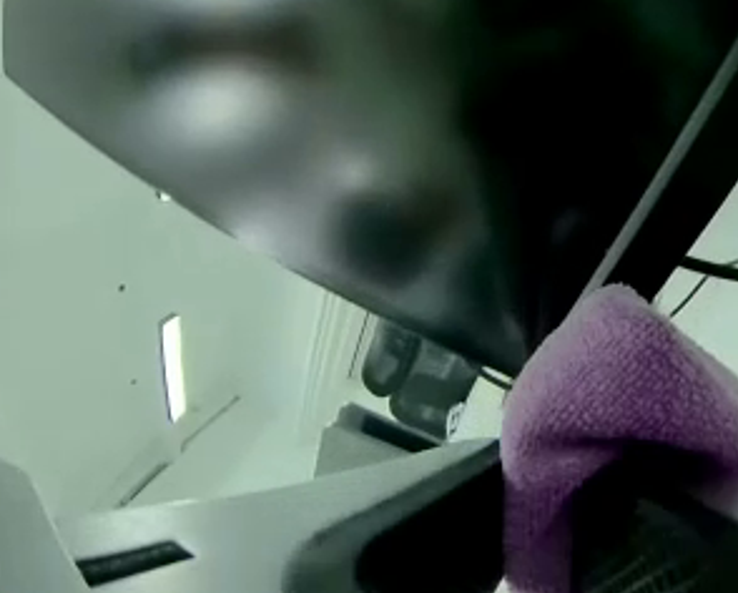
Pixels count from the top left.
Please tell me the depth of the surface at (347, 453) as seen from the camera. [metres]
0.57 metres.
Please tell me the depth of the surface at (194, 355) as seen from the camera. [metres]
4.75 metres.
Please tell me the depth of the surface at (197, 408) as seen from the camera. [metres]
5.30 metres.
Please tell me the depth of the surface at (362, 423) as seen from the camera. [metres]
0.58 metres.
